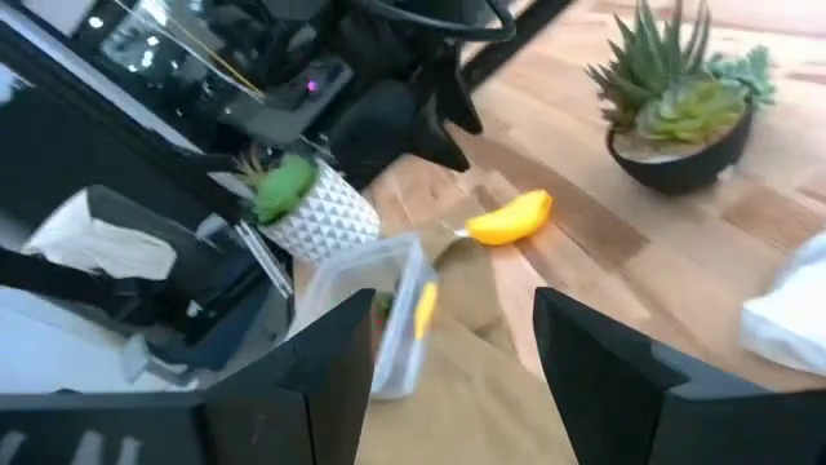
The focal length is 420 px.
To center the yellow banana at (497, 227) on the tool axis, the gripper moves 6.6 cm to the right and 9.0 cm down.
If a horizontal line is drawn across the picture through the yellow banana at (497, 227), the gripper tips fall below it.
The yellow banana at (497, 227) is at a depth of 43.0 cm.
